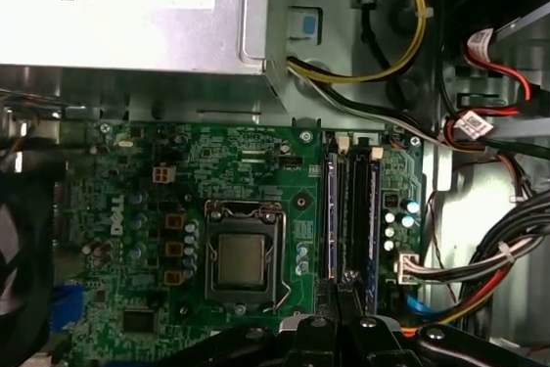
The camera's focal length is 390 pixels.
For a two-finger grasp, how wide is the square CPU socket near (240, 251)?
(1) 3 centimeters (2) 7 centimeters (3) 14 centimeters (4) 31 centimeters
(1) 3 centimeters
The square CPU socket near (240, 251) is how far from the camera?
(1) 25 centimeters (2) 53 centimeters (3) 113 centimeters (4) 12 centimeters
(1) 25 centimeters
